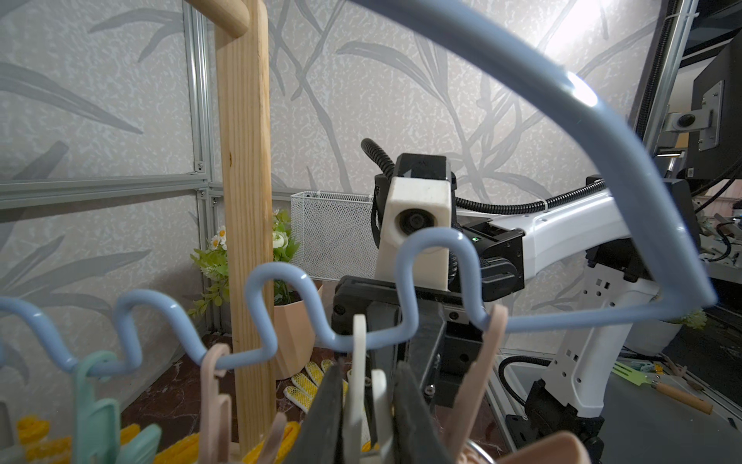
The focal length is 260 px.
Q1. Am I, at my fingertips, closer than 10 cm to the pink clip at (215, 418)? True or false?
A1. True

